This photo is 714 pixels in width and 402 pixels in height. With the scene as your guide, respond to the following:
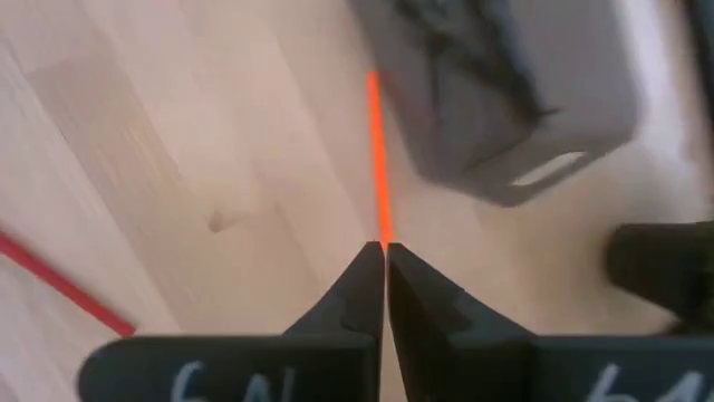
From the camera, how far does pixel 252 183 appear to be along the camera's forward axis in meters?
0.25

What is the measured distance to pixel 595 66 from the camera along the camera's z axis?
1.087 feet

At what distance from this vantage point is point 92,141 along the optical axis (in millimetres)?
223

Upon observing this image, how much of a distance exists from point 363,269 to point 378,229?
0.648ft

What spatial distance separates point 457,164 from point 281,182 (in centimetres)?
14.1

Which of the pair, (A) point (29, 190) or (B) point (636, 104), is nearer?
(A) point (29, 190)

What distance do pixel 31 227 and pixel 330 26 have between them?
0.764 ft

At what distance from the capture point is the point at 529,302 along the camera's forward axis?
328 millimetres

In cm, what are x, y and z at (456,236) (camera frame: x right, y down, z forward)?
(8.3, 3.1, 30.2)

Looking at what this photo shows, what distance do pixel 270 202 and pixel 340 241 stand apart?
60mm

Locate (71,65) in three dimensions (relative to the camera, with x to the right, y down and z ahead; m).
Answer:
(-0.174, -0.082, 0.218)

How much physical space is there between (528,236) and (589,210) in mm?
75

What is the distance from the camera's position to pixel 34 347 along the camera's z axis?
221mm

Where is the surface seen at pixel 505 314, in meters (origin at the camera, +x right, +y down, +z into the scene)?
(0.133, 0.103, 0.321)

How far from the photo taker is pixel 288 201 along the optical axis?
0.26 m

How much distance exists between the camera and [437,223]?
29.6 centimetres

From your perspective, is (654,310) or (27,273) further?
(654,310)

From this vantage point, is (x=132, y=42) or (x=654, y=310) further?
(x=654, y=310)

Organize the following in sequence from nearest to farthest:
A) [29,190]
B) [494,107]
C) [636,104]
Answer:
1. [29,190]
2. [494,107]
3. [636,104]

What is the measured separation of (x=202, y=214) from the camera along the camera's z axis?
0.804ft

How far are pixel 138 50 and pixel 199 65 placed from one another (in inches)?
1.42

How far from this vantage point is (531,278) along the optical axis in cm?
32.7

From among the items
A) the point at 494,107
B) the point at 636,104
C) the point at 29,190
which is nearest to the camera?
the point at 29,190
